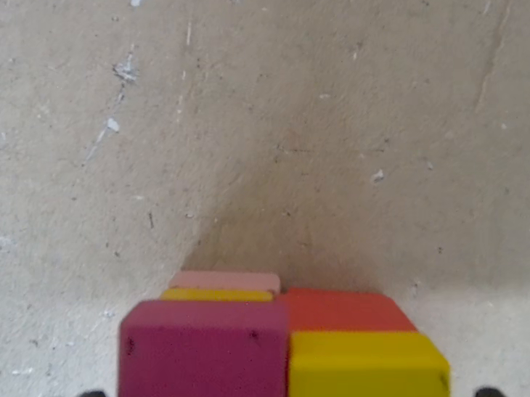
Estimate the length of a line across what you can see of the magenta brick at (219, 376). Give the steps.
Physical size ≈ 2.8 cm
Opposite edges: (118, 375), (285, 378)
Apparent size = √((285 - 118)² + (378 - 375)²) = 167 px
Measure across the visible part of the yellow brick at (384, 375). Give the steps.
Physical size ≈ 2.7 cm
Opposite edges: (289, 375), (449, 375)
Apparent size = 449 - 289 = 160 px
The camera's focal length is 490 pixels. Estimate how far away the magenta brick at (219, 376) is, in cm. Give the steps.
Depth = focal length × physical size / apparent size = 490 × 2.8 / 167 = 8.2 cm
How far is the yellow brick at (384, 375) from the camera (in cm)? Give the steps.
Depth = focal length × physical size / apparent size = 490 × 2.7 / 160 = 8.3 cm
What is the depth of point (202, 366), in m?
0.083
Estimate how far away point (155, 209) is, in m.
0.142
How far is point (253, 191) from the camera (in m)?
0.143
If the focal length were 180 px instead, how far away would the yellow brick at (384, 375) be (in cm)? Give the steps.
Depth = focal length × physical size / apparent size = 180 × 2.7 / 160 = 3.0 cm
